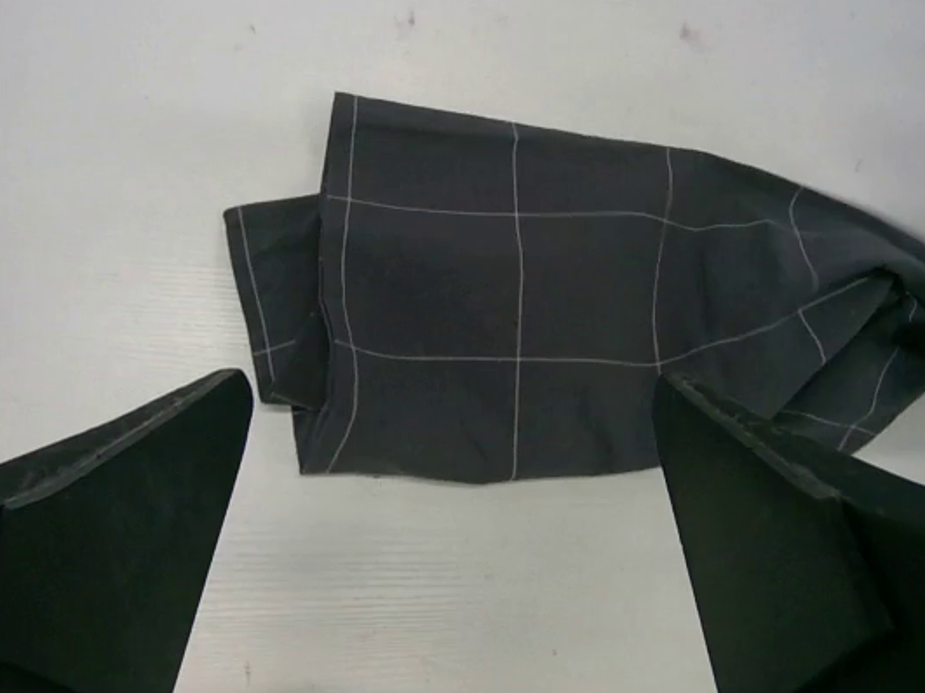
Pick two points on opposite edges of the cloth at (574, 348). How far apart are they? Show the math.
True size ≈ 20.3 cm
Edge pixels: (554, 476), (609, 141)
Size in pixels = √((609 - 554)² + (476 - 141)²) = 339 px
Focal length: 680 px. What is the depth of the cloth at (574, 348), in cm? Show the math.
Distance = focal length · true size / size in pixels = 680 · 20.3 / 339 = 40.7 cm
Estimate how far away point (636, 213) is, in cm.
41.9
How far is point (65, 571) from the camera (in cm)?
8.3
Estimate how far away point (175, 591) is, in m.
0.112
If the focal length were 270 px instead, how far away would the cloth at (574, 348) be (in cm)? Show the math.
Distance = focal length · true size / size in pixels = 270 · 20.3 / 339 = 16.2 cm
